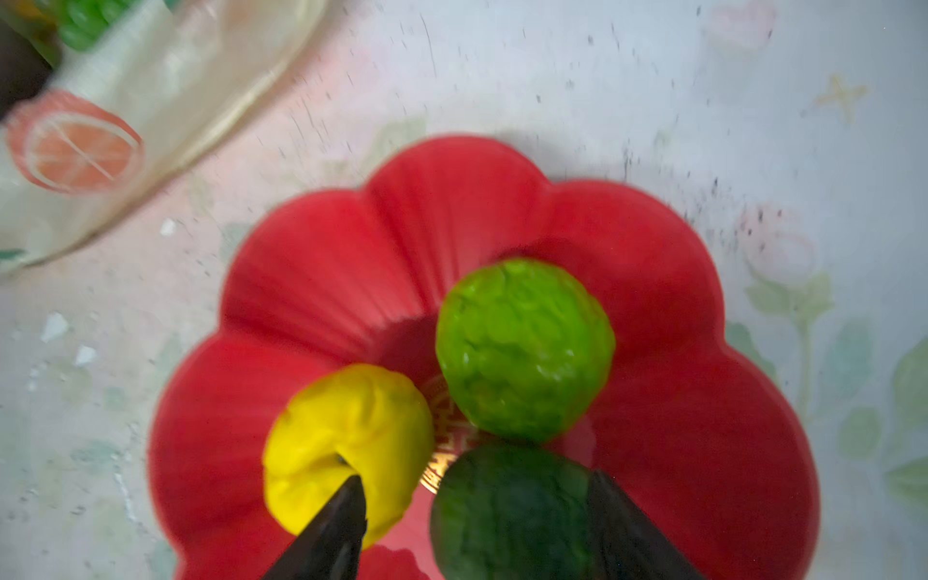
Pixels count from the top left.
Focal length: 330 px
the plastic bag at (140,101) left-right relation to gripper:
left
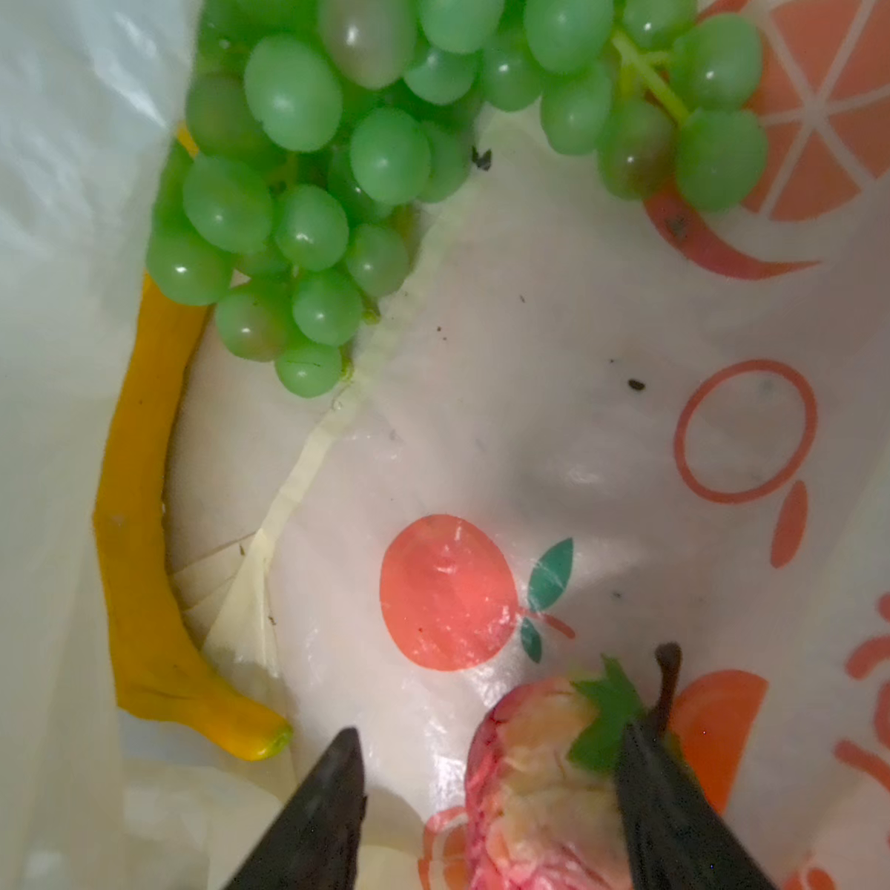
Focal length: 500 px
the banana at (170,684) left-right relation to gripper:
left
